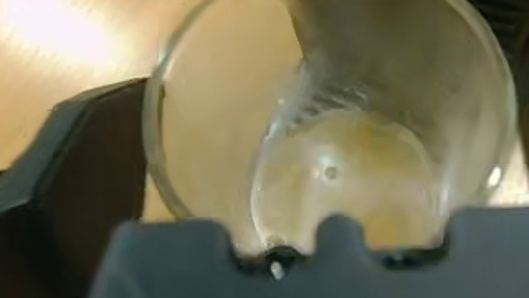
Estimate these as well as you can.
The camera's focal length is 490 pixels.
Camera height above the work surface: 7.5 in
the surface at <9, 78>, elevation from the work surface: 0.0 in
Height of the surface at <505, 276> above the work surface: 5.4 in
